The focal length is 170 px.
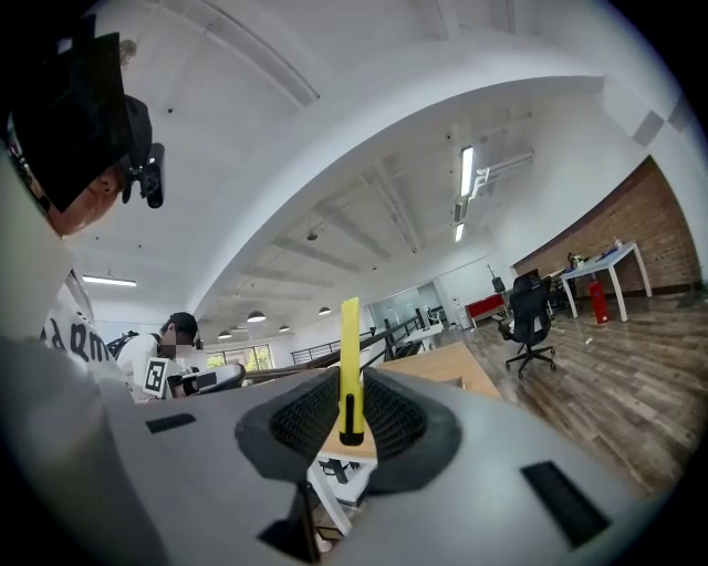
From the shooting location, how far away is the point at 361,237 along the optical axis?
4576 mm

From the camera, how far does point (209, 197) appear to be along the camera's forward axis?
6.684 ft

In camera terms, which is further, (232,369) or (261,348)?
(261,348)

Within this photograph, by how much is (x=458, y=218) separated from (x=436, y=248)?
241.3cm

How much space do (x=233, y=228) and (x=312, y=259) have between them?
129.28 inches

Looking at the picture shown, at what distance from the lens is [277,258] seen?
431.5 cm

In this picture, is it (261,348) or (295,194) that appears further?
(261,348)

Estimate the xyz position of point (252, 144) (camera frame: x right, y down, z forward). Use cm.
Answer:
(-133.4, -184.5, 159.0)

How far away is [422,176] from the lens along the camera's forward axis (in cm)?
283.4

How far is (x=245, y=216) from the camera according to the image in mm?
1532

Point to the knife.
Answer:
(350,359)

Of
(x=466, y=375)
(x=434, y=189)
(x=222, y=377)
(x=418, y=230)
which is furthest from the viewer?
(x=418, y=230)

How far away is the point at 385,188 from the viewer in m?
2.85

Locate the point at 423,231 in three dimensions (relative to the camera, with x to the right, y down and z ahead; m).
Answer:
(2.226, -1.728, 5.052)

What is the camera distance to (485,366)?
1.99 meters

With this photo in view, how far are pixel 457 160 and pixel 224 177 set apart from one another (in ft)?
13.39

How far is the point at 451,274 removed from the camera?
5.40 m

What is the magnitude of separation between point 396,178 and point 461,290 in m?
4.36
